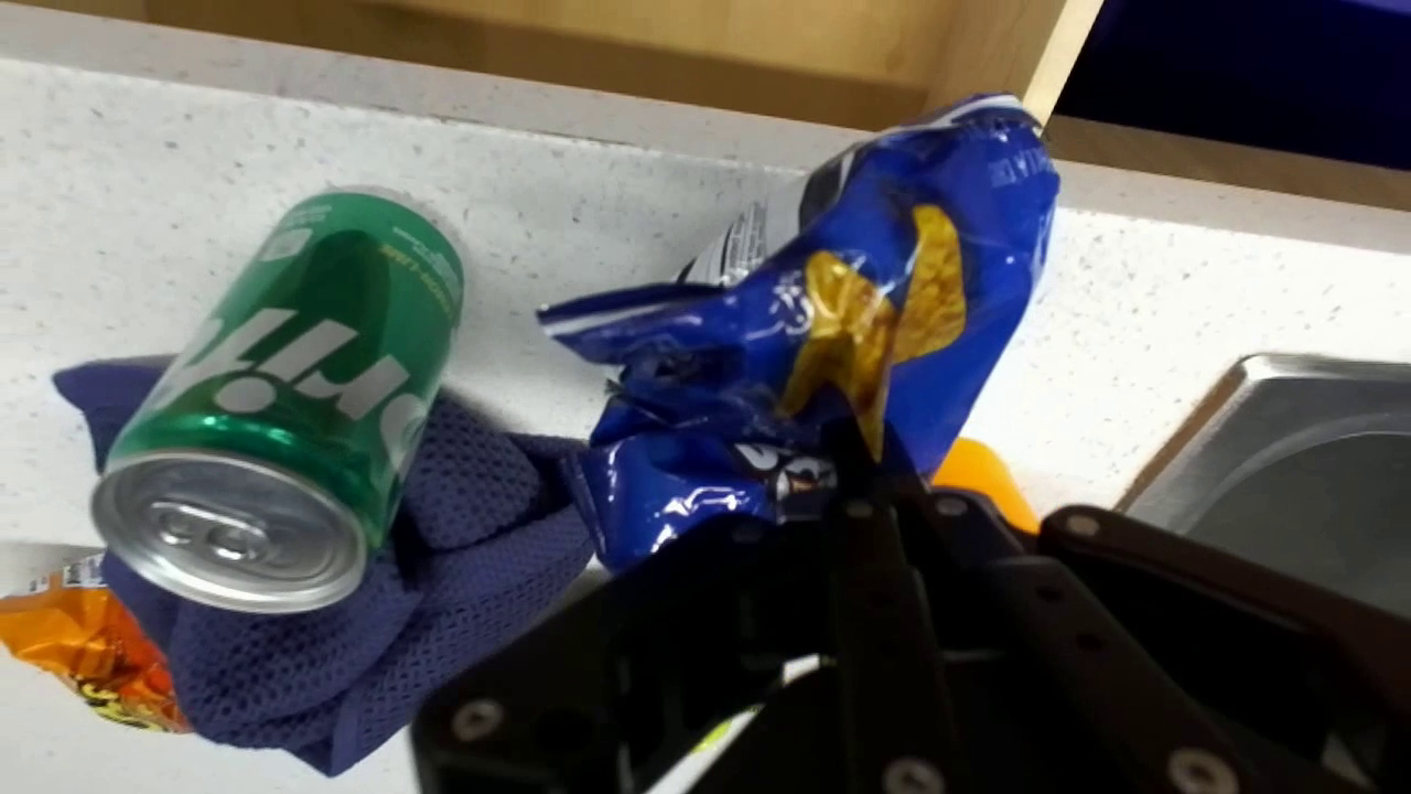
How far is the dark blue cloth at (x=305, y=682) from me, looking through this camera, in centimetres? About 26.1 centimetres
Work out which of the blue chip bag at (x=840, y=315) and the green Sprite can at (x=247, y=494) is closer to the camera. The blue chip bag
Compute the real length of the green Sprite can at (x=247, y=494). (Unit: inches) About 4.5 inches
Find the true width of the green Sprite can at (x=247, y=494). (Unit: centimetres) About 5.4 centimetres
